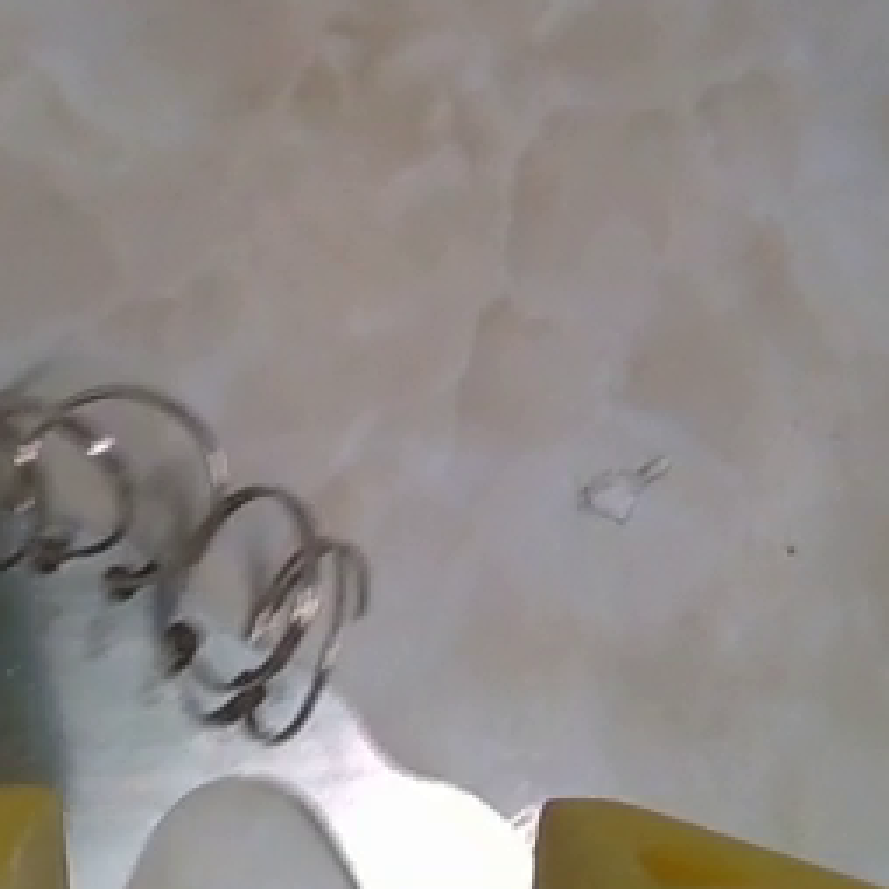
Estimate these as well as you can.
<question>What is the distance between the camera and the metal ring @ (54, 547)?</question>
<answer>About 6.0 inches.</answer>
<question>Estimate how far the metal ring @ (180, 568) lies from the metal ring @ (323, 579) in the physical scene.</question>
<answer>About 0.7 inches.</answer>
